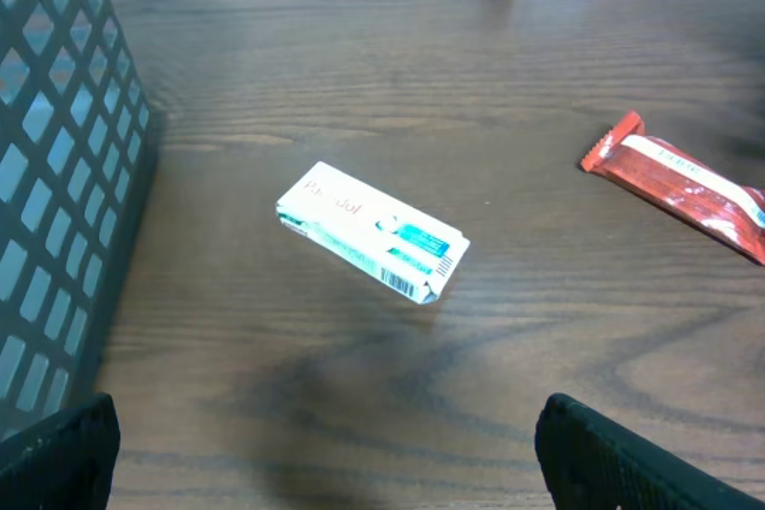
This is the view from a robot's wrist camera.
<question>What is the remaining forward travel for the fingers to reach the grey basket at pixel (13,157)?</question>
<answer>13.1 cm</answer>
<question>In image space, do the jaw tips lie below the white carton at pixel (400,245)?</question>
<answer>yes</answer>
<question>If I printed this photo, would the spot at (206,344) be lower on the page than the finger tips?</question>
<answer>no</answer>
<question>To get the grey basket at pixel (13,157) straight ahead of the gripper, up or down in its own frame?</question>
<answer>up</answer>
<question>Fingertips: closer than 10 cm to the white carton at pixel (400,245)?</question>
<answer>no</answer>
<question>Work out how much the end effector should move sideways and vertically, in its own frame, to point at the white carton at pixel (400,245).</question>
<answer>right 4.7 cm and down 5.4 cm</answer>
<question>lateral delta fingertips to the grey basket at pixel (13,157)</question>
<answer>left 14.0 cm</answer>
